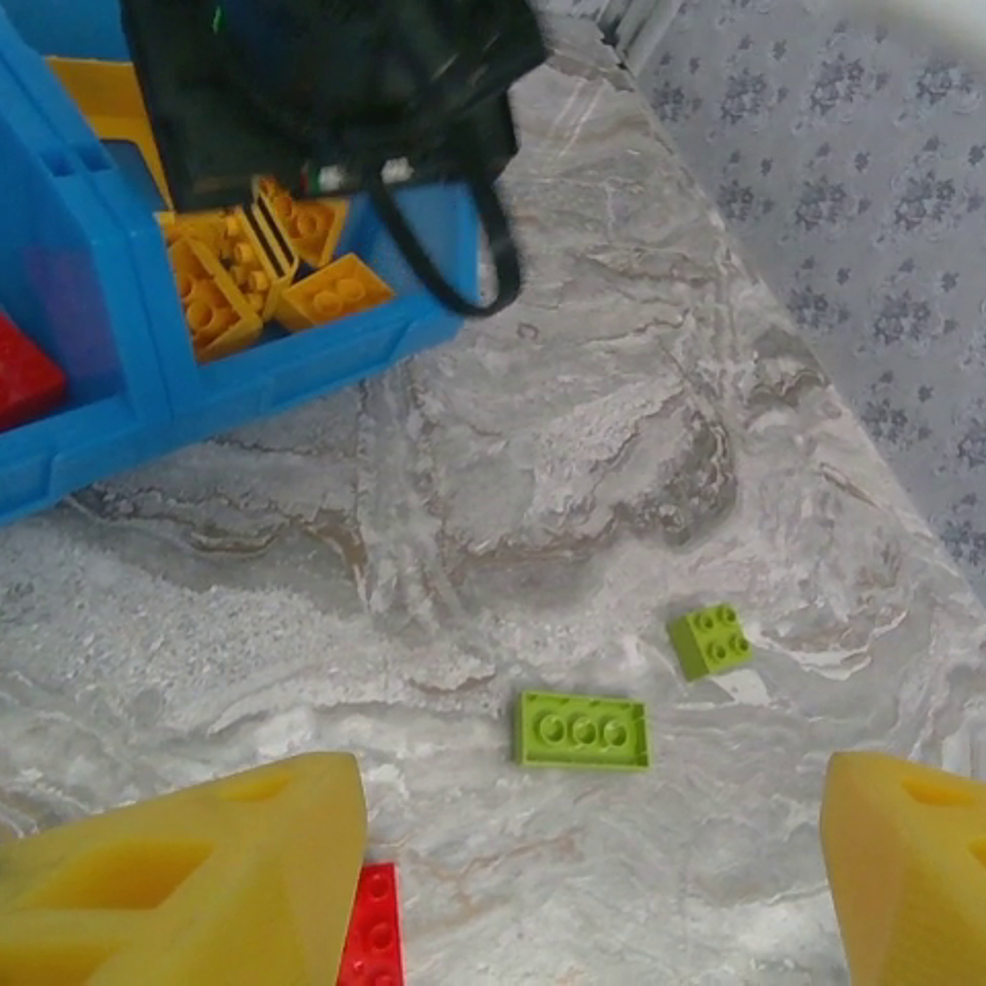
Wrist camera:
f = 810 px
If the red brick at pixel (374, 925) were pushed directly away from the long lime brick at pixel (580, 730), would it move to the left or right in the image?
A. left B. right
A.
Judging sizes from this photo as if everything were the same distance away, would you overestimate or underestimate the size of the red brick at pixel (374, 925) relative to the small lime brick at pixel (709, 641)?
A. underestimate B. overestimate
B.
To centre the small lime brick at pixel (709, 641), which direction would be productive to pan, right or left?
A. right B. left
A.
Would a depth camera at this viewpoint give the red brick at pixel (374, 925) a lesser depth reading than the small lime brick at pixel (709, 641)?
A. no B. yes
B.
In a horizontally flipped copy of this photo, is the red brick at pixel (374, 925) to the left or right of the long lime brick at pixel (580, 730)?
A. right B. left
A.
